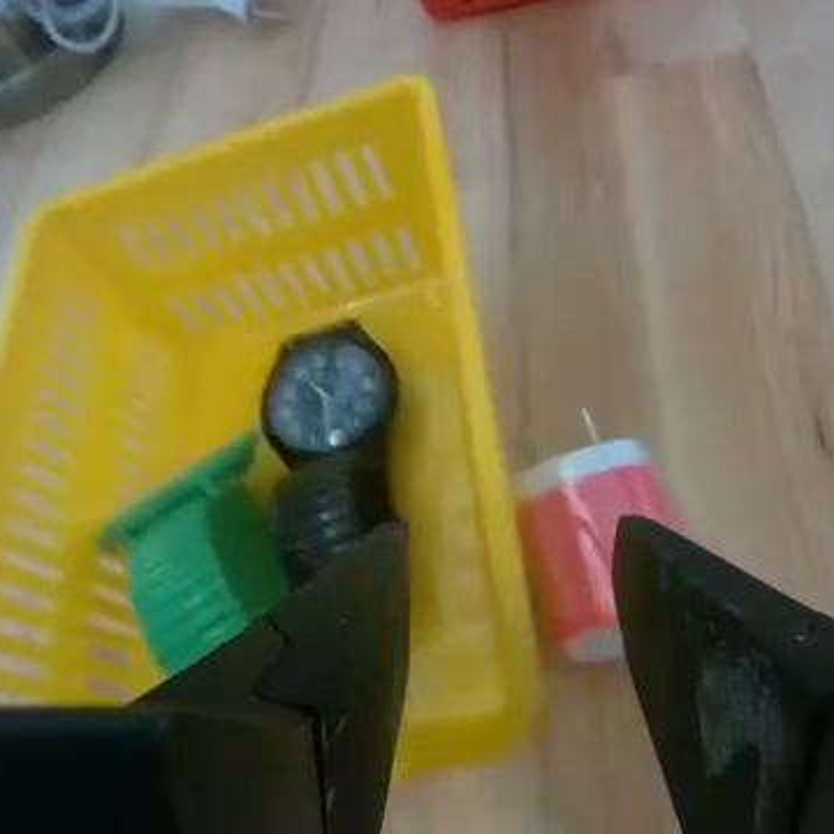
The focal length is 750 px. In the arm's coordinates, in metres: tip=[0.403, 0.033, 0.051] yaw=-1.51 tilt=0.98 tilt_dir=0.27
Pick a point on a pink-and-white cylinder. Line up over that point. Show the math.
Pink-and-white cylinder: at (587, 550)
Spot straight below the gripper: (523, 559)
Offset right in the picture: about 0.006 m
Offset up in the picture: about 0.014 m
Picture right, in the arm's axes = (cos(yaw), sin(yaw)) = (cos(-1.51), sin(-1.51)) = (0.061, -0.998)
Picture up, in the arm's axes = (-sin(yaw), cos(yaw)) = (0.998, 0.061)
Move = offset right * picture right + offset up * picture up = 0.006 * (0.061, -0.998) + 0.014 * (0.998, 0.061) = (0.014, -0.005) m
Goal = tip + move = (0.403, 0.033) + (0.014, -0.005) = (0.417, 0.028) m
Distance to move = sqrt(0.014^2 + (-0.005)^2) = 0.015 m
Lined up already (within 0.02 m)? 0.015 < 0.02, so yes
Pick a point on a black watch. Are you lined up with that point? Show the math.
Black watch: at (325, 399)
Spot straight below the gripper: (523, 559)
Offset right in the picture: about -0.055 m
Offset up in the picture: about 0.064 m
Picture right, in the arm's axes = (cos(yaw), sin(yaw)) = (cos(-1.51), sin(-1.51)) = (0.061, -0.998)
Picture up, in the arm's axes = (-sin(yaw), cos(yaw)) = (0.998, 0.061)
Move = offset right * picture right + offset up * picture up = -0.055 * (0.061, -0.998) + 0.064 * (0.998, 0.061) = (0.061, 0.059) m
Goal = tip + move = (0.403, 0.033) + (0.061, 0.059) = (0.464, 0.092) m
Distance to move = sqrt(0.061^2 + 0.059^2) = 0.085 m
Lined up (within 0.02 m)? 0.085 >= 0.02, so no
